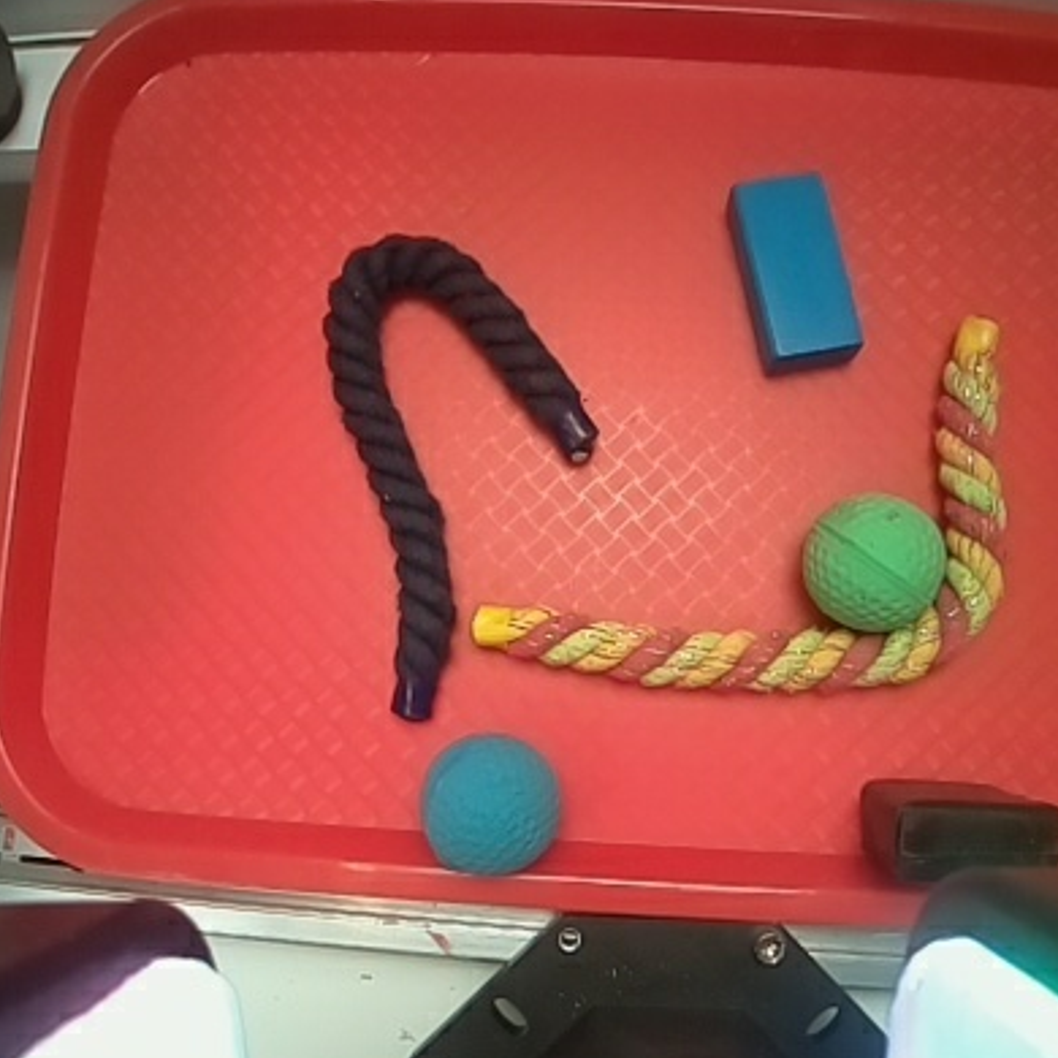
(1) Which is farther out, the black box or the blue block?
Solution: the blue block
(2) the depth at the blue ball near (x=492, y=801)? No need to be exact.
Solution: 10 inches
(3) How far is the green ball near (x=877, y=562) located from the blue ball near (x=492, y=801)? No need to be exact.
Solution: 5 inches
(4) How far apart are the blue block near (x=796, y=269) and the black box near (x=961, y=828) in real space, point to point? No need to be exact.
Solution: 7 inches
